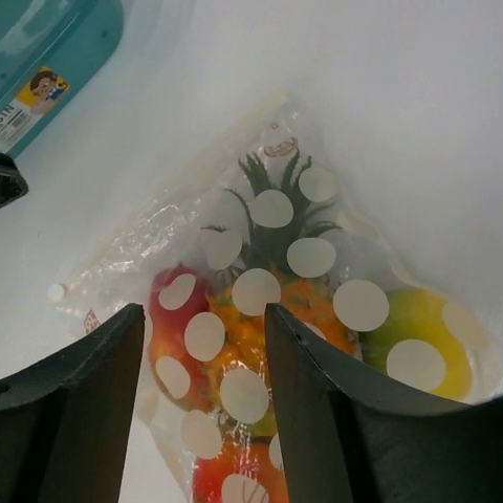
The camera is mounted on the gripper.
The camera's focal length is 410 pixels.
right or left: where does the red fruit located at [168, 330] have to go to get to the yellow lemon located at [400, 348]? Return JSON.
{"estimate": "right"}
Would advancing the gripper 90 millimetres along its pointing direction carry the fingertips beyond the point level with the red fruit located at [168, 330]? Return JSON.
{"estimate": true}
